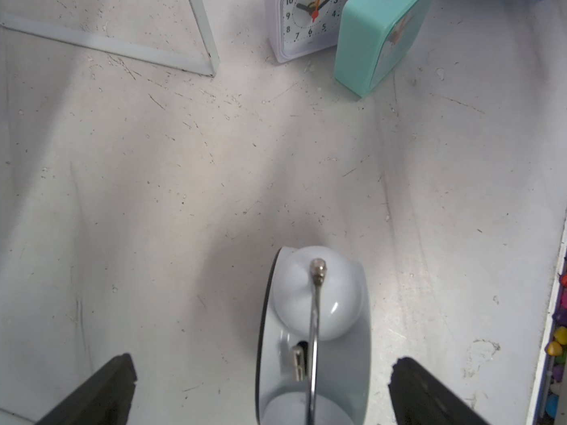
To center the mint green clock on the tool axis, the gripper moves 6.9 centimeters right and 11.7 centimeters up.
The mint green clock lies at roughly 15.9 centimeters from the camera.
